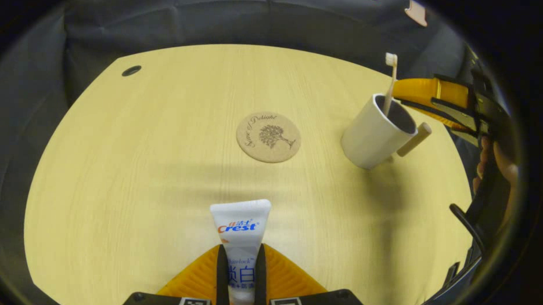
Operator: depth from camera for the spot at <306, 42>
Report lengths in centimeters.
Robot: 59.8
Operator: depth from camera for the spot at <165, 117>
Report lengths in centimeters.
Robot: 28.0
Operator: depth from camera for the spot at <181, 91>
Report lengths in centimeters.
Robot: 32.3
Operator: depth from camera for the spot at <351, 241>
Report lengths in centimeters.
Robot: 21.3
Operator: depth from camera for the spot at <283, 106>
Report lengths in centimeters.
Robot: 33.3
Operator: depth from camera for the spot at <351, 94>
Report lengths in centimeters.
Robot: 40.8
